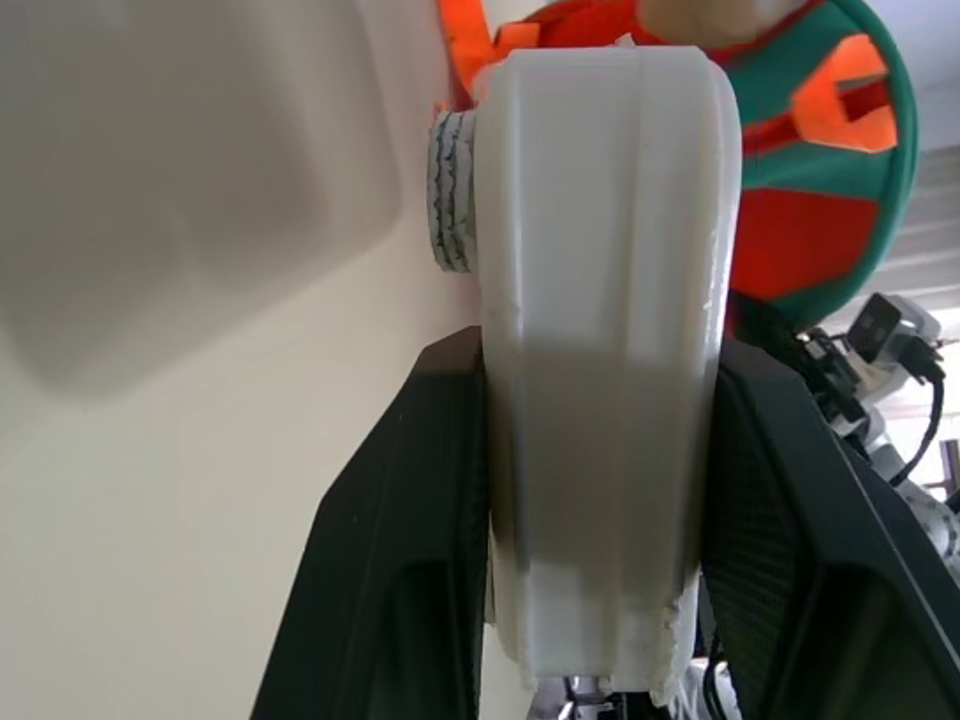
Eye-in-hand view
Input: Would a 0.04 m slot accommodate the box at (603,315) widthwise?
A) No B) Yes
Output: B) Yes
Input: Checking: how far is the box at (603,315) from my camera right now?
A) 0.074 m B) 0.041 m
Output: A) 0.074 m
